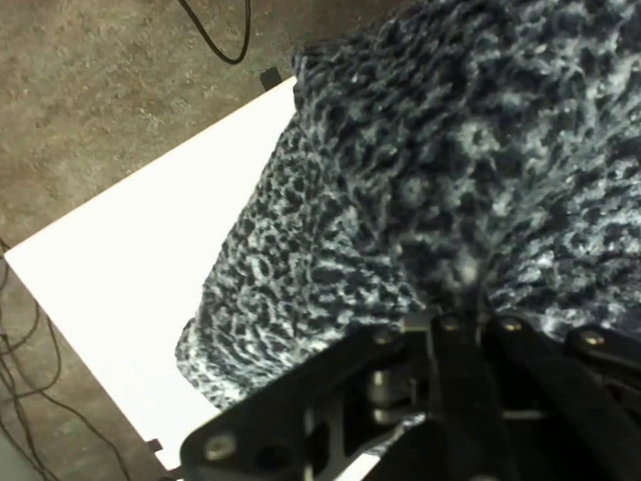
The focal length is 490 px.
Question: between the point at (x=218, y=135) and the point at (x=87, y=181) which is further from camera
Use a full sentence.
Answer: For the point at (x=218, y=135) versus the point at (x=87, y=181), the deeper object is the point at (x=87, y=181).

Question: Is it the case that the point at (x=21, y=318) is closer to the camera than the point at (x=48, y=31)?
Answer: nope

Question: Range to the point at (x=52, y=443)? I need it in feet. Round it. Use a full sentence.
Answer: The distance from the camera to the point at (x=52, y=443) comes out to 7 feet.

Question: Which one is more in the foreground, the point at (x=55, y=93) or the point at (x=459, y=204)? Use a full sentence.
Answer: Of the point at (x=55, y=93) and the point at (x=459, y=204), nearest the camera position is the point at (x=459, y=204).

